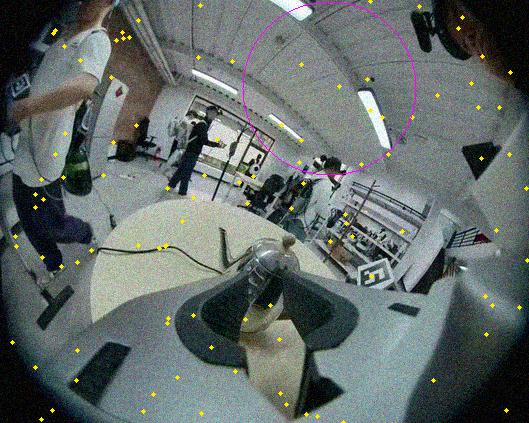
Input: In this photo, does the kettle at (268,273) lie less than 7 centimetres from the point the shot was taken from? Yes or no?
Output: No
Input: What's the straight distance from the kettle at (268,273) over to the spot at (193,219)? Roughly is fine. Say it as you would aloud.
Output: Forty-seven centimetres
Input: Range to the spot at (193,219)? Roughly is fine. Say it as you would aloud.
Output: Fifty-one centimetres
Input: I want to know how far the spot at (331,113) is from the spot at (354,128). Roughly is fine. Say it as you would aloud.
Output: Fifty-nine centimetres
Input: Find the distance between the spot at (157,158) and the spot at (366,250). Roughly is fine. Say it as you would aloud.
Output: Six hundred eighty-three centimetres
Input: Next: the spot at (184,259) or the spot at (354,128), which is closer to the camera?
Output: The spot at (184,259)
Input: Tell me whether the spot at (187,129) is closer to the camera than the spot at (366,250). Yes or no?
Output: Yes
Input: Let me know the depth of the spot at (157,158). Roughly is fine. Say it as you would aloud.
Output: Three hundred forty-one centimetres
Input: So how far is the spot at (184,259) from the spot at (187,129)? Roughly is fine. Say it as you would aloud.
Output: Two hundred fifty-one centimetres
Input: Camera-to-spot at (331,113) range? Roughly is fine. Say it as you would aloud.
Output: Two hundred twelve centimetres
